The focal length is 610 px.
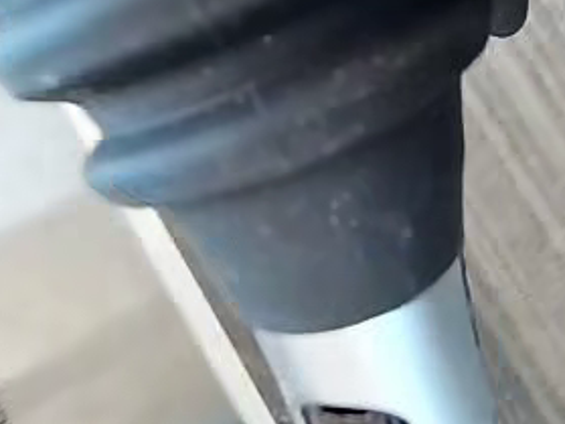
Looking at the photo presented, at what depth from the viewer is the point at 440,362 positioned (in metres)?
0.07

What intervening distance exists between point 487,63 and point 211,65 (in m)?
0.57

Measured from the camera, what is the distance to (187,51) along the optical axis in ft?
0.16

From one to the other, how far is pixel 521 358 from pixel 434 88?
62.8 centimetres

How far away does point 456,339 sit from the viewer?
0.07 meters

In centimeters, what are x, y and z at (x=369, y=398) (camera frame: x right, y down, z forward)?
(0.9, 1.9, 6.5)

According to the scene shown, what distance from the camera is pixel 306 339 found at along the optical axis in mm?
63

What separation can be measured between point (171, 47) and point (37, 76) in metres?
0.01

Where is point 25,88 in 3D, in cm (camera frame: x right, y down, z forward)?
(-2.1, -1.0, 5.3)

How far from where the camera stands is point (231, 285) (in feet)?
0.20

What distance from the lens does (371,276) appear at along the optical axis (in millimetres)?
59

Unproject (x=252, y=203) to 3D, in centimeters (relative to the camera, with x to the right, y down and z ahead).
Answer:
(-0.3, -0.1, 5.5)

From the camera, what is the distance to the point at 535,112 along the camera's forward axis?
555mm

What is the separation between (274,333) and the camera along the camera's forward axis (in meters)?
0.06

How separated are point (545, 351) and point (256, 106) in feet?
2.06

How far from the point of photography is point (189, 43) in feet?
0.16

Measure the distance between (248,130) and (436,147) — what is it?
1.9 cm
